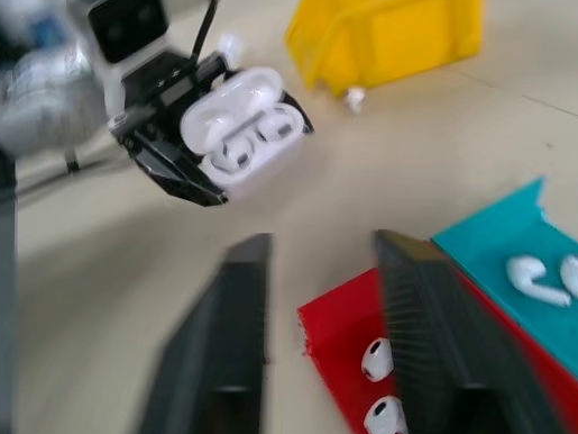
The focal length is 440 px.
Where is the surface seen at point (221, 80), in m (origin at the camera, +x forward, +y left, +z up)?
(0.289, 0.044, 0.090)

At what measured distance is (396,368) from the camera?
7.7 cm

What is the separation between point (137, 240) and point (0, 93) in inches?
5.23

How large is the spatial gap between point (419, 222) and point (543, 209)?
69mm

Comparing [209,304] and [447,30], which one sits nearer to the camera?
[209,304]

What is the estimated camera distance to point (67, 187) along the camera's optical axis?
415 mm

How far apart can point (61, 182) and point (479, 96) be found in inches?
15.20

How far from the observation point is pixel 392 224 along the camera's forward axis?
0.274 m

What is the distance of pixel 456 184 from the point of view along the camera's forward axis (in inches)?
11.29

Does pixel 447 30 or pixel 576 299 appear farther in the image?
pixel 447 30

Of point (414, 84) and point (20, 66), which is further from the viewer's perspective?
point (414, 84)

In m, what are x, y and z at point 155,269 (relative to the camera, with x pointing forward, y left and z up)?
(0.301, 0.091, -0.035)

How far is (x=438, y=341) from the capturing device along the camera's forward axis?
0.203ft

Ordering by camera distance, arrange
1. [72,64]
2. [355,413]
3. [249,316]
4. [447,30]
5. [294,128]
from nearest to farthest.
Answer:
[249,316] → [355,413] → [294,128] → [72,64] → [447,30]

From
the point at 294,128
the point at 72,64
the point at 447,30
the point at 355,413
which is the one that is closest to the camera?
the point at 355,413

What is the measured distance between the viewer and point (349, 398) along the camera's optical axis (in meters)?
0.198

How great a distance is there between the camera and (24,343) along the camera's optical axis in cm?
28.5

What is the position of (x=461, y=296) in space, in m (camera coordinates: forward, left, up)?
(0.070, -0.027, -0.013)

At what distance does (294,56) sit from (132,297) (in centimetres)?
29.5

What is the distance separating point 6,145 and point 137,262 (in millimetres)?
122

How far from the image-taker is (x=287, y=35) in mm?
470

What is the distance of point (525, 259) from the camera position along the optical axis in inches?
8.53

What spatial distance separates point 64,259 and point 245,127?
199 millimetres
